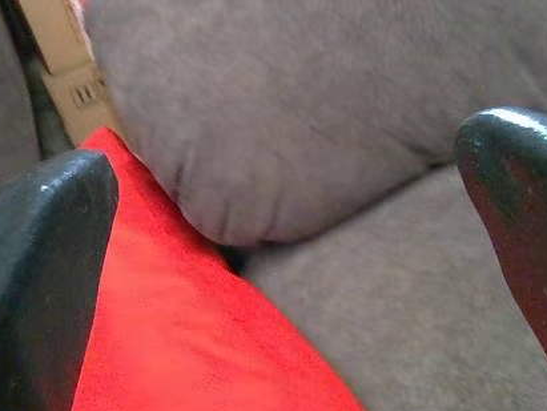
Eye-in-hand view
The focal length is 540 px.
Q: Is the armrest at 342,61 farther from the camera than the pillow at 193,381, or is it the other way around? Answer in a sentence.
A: Of the armrest at 342,61 and the pillow at 193,381, the one with the larger depth is the armrest.
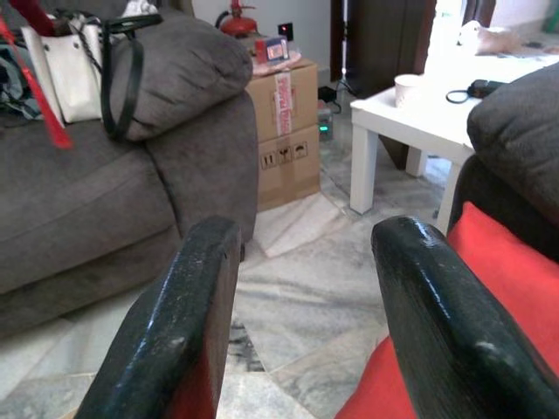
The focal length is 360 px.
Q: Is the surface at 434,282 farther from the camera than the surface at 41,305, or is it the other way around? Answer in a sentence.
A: Of the surface at 434,282 and the surface at 41,305, the one with the larger depth is the surface at 41,305.
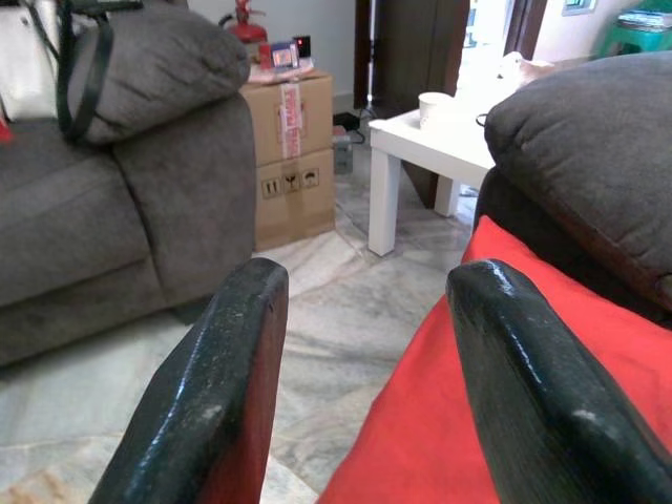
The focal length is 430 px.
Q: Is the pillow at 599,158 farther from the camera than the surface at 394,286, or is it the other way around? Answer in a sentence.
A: Of the pillow at 599,158 and the surface at 394,286, the one with the larger depth is the surface at 394,286.
